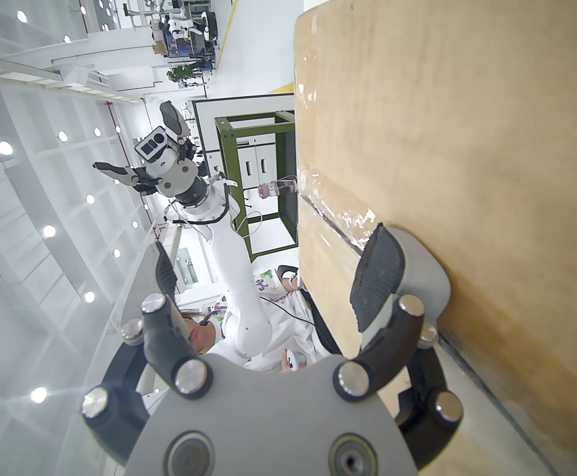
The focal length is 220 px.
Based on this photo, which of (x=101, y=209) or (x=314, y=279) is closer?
(x=314, y=279)

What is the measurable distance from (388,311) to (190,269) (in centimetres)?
674.4

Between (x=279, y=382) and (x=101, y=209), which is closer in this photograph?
(x=279, y=382)

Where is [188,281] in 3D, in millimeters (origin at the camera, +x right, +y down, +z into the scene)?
(-2685, 1552, 6193)

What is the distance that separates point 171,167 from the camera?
13.06 inches

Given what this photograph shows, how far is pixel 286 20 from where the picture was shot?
168.8 cm

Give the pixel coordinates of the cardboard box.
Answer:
(451, 135)

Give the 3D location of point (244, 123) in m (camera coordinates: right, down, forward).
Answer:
(-0.186, -0.520, 1.063)

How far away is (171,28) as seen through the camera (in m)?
4.184

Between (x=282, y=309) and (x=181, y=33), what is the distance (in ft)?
19.665

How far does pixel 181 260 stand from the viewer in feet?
20.082

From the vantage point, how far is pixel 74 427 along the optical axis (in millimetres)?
3160

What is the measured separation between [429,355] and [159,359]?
0.300 feet

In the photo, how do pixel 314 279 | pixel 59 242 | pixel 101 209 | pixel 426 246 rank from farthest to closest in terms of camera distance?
pixel 101 209 > pixel 59 242 > pixel 314 279 > pixel 426 246

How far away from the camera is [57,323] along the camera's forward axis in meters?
3.665

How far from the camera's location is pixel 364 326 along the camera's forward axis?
8.3cm

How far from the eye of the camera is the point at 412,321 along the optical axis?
6.8 cm

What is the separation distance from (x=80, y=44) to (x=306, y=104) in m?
7.243
